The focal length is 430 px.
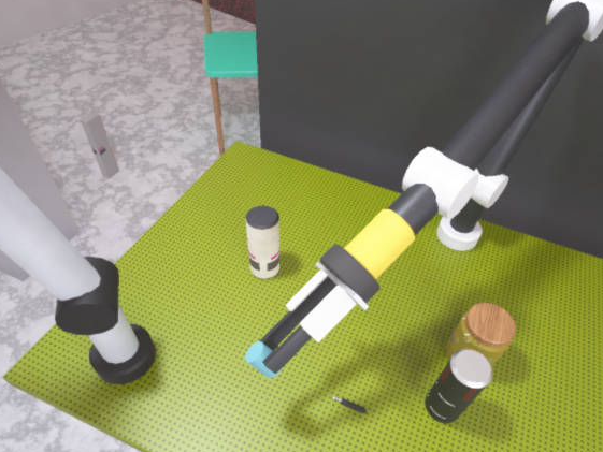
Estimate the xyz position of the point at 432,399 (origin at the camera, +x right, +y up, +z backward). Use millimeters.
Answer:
(184, -244, -571)

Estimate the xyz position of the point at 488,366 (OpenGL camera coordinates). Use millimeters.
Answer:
(234, -176, -508)

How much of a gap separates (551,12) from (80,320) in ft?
2.44

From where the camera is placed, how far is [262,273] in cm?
74.5

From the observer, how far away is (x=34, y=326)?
1565 mm

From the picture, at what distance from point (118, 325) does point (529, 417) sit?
59.7 centimetres

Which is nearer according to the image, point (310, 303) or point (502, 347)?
point (310, 303)

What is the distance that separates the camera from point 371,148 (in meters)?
1.06

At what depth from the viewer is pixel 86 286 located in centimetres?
49.0

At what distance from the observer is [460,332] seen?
606 millimetres

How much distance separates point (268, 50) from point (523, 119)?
594mm

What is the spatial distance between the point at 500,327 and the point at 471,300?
0.538 feet

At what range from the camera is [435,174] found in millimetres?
493

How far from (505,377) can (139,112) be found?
2.46 m

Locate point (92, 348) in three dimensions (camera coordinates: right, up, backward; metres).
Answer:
(-0.300, -0.178, -0.618)

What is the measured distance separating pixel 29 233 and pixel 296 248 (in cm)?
46.8

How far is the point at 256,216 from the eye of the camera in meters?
0.68

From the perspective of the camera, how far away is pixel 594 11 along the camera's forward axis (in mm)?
579

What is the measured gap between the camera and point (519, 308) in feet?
2.40
